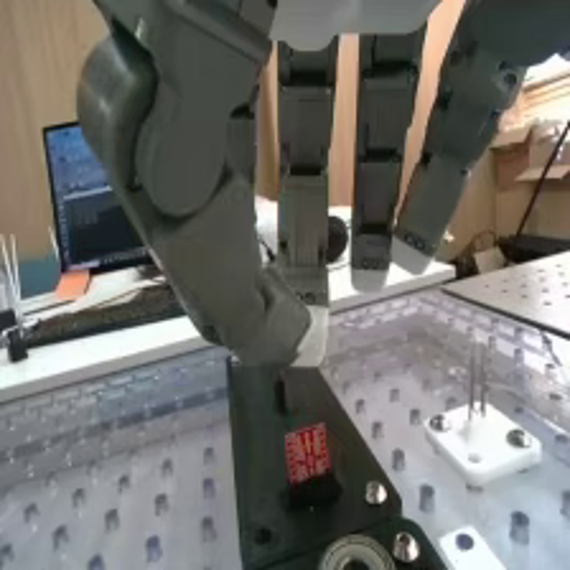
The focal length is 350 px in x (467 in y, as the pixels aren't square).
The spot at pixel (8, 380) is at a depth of 60.1 centimetres.
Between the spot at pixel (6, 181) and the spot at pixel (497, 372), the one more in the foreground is the spot at pixel (497, 372).
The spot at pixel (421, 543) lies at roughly 12.9 centimetres from the camera.
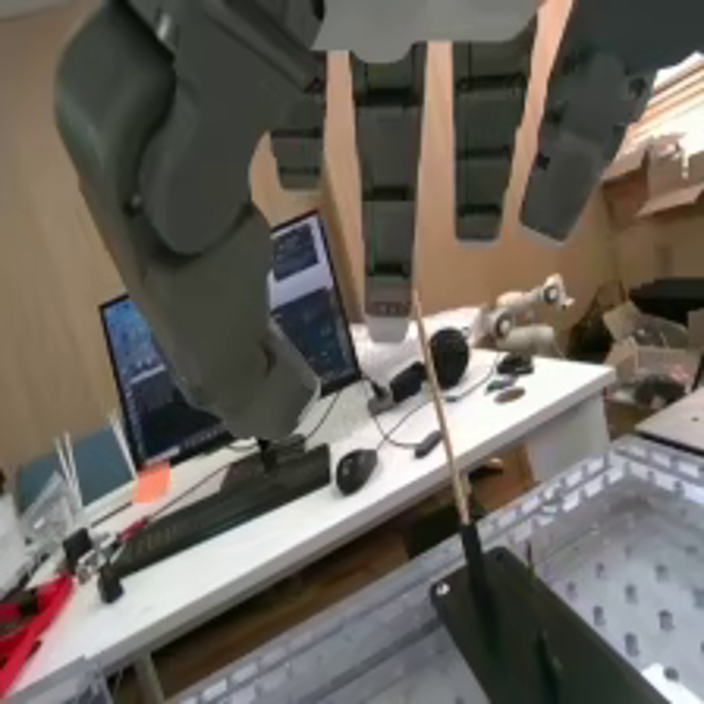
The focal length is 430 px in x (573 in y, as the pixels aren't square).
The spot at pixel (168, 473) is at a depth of 96.1 centimetres.
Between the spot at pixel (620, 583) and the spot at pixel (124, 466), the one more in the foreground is the spot at pixel (620, 583).
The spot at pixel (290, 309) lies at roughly 100.5 centimetres from the camera.
